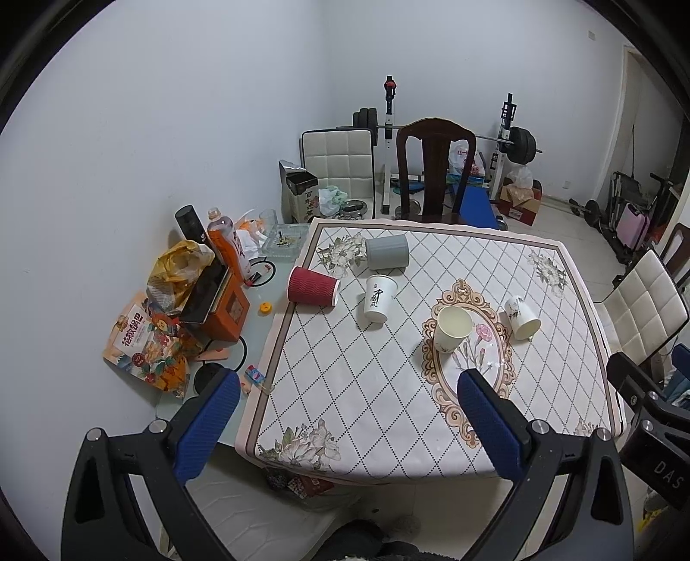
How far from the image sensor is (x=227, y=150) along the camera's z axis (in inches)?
27.59

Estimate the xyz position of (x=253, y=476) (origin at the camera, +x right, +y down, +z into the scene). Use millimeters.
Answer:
(-252, 496, 556)

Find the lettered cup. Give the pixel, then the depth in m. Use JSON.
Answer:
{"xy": [380, 297], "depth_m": 0.554}

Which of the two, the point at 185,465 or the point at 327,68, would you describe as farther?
the point at 327,68

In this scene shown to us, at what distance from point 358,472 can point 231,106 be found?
104.1 centimetres

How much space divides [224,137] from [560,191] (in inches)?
122.69

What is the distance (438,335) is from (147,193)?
691 millimetres

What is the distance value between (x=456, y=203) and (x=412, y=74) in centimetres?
128.5

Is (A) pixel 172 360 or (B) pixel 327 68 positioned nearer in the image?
(A) pixel 172 360

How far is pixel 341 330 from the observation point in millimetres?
577

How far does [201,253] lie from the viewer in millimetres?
546

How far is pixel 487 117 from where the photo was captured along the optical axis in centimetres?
170.8

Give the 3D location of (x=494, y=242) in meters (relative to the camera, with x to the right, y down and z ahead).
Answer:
(0.465, -0.159, 0.730)

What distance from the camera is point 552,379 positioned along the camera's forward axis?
440 millimetres

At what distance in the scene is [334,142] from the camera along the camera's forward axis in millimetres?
1290

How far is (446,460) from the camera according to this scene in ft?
1.242

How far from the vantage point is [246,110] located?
742 mm

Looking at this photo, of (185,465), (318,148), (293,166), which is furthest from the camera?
(318,148)
